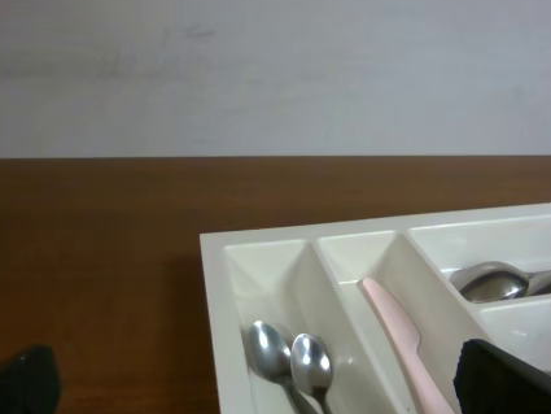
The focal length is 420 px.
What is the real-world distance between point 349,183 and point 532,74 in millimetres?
309

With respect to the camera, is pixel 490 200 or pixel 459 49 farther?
pixel 459 49

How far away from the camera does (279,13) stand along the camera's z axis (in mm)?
531

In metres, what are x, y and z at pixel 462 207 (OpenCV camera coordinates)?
(0.221, 0.000, 0.506)

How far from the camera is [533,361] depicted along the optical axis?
1.009 feet

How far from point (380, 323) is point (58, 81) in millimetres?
491

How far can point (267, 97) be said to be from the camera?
22.75 inches

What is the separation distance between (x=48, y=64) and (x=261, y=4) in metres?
0.281

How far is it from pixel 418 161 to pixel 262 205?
0.261 m

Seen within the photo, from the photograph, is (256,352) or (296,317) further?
(296,317)

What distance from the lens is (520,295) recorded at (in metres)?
0.358

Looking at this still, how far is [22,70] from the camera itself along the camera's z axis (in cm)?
52.9

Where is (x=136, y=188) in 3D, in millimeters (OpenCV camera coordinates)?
(-173, -22, 518)

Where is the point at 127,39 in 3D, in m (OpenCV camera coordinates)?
(-0.186, -0.211, 0.526)

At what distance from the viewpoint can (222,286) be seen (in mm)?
298

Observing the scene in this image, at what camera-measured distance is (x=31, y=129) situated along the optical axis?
1.848 feet

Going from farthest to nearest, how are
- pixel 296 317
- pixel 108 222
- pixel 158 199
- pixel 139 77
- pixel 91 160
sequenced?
pixel 91 160, pixel 139 77, pixel 158 199, pixel 108 222, pixel 296 317

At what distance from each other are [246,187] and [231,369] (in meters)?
0.317

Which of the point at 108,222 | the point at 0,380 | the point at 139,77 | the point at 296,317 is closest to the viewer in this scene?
the point at 0,380

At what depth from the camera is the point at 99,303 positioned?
344mm

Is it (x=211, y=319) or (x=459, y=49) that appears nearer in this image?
(x=211, y=319)

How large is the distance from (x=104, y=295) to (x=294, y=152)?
1.158ft

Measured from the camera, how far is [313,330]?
1.061 ft
